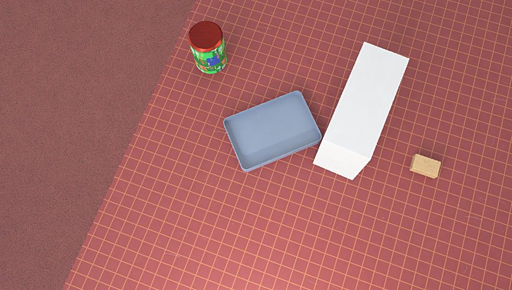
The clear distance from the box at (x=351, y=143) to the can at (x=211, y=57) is 0.273 meters.
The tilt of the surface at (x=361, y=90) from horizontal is 0°.
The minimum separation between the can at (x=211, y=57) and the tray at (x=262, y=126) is 0.117 meters.
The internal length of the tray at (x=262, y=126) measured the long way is 0.183 meters.
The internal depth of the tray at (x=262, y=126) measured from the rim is 0.017 meters.
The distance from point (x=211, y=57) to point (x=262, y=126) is 0.186 meters.
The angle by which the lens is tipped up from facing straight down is 17°.
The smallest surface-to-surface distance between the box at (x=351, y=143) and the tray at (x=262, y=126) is 0.004 meters.
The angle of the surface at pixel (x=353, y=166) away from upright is 0°.
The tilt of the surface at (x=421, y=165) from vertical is 90°.
